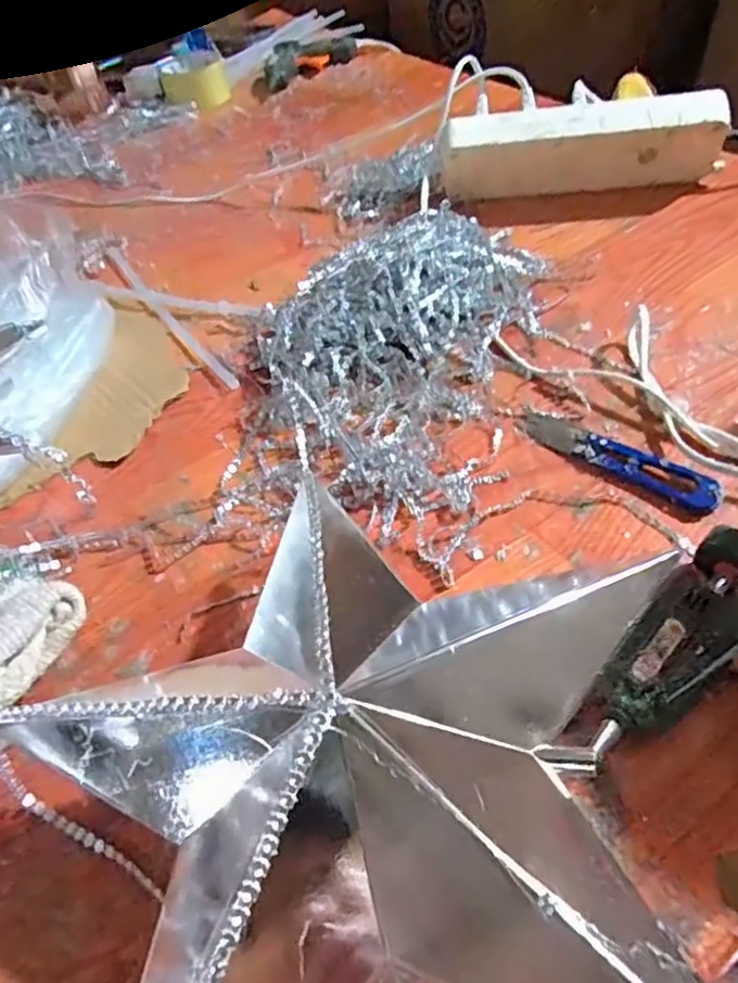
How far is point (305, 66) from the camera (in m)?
0.88
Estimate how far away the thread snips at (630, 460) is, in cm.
37.3
